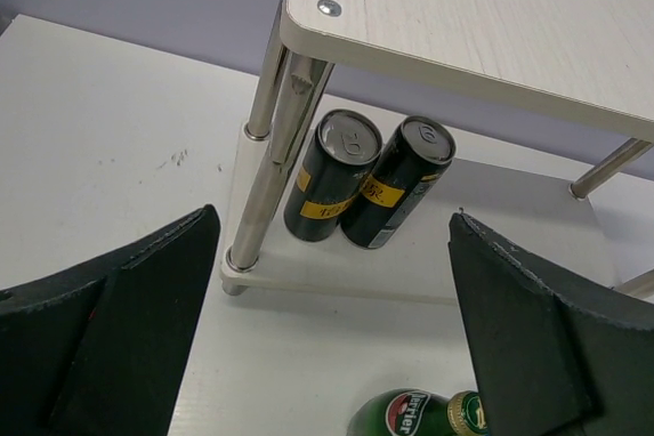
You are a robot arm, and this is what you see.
Between the thin shelf leg located at (307, 74) and the bottle, my fingertips are closest to the thin shelf leg.
